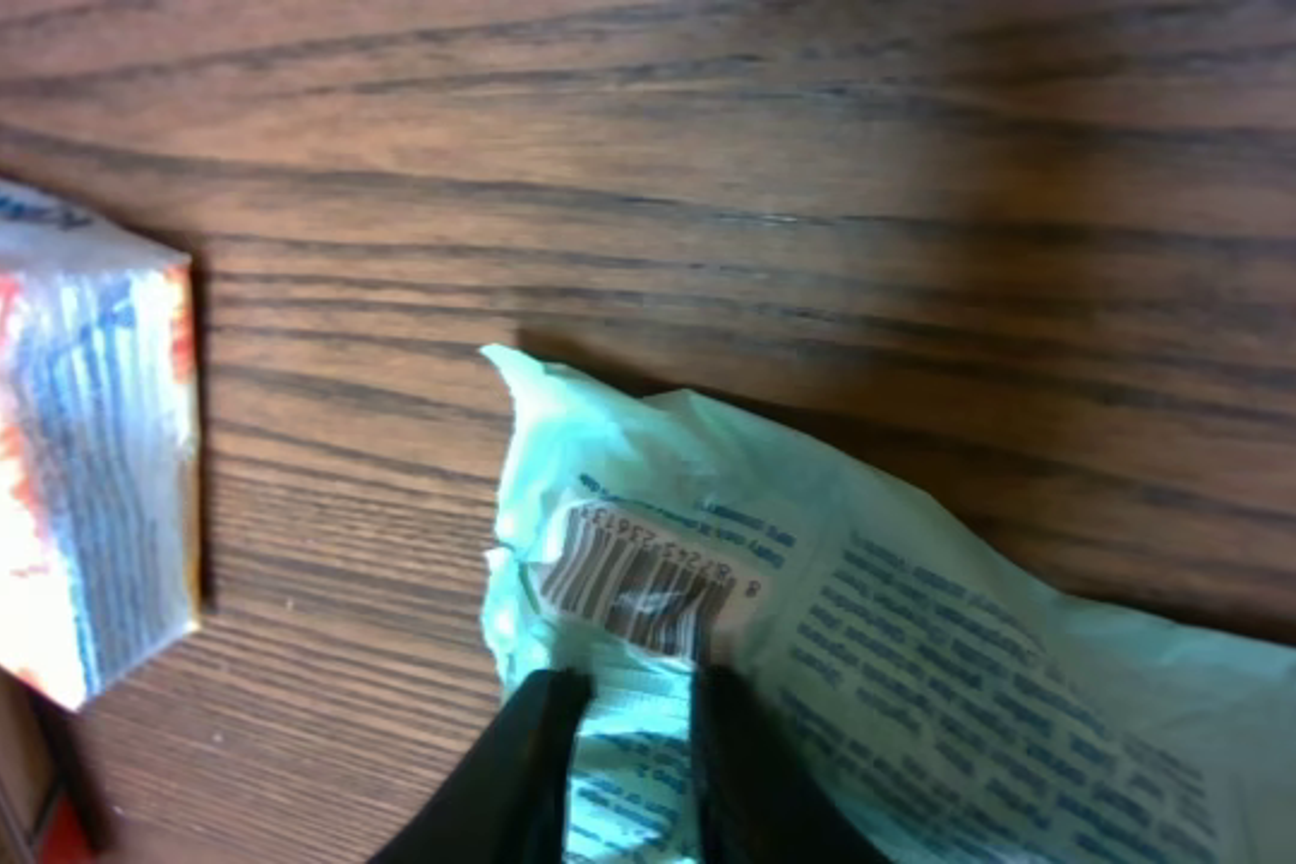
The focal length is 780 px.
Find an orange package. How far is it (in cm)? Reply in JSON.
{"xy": [37, 543], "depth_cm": 10.9}
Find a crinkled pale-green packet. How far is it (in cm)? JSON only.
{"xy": [1023, 723], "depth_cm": 8.0}
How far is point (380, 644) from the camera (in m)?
0.135
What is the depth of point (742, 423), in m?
0.094
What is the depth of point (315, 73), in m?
0.097
